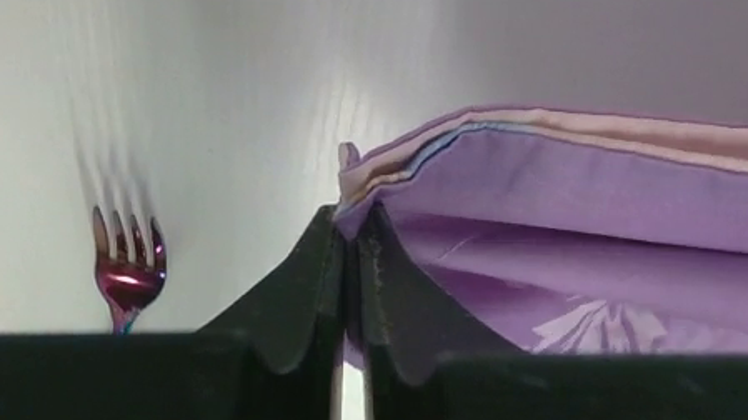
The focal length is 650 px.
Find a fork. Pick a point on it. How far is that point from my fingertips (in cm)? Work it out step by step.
Where the fingertips would meet: at (352, 220), depth ≈ 14.9 cm
Fork: at (130, 280), depth ≈ 25.3 cm
Forward = object depth - fingertip depth = 25.3 - 14.9 = 10.4 cm
Right of the fingertips ≈ -8.6 cm
Down from the fingertips ≈ 3.7 cm
Total distance = sqrt(forward^2 + right^2 + down^2) = sqrt(10.4^2 + (-8.6)^2 + 3.7^2) = 14.0 cm
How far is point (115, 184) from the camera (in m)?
0.234
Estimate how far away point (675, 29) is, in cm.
21.1
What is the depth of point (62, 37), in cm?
21.1
